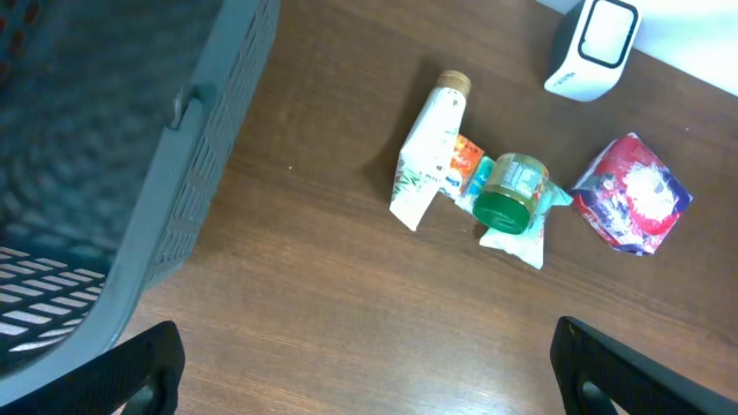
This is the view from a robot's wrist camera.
**What is the depth value of the surface at x=29, y=146?**
38.8 cm

**How far into the scene is the surface at x=299, y=66, counting from the camera?**
49.0 cm

**Need to know if the surface at x=506, y=185 is further from the camera than the surface at x=657, y=161.**
No

**In this image, is the surface at x=371, y=265 over 28 cm away from the camera?**
Yes

**How far are the surface at x=29, y=146 and the surface at x=276, y=261 from each other?**
28.3 cm

**Roughly how much farther back than the surface at x=276, y=261 is the surface at x=439, y=62?**
8.2 cm

**how far is the surface at x=371, y=265 from the surface at x=299, y=66 in real life**
27.7 cm

**Based on this photo, what's the distance between the surface at x=657, y=161 and the surface at x=506, y=185?**
25.0 cm

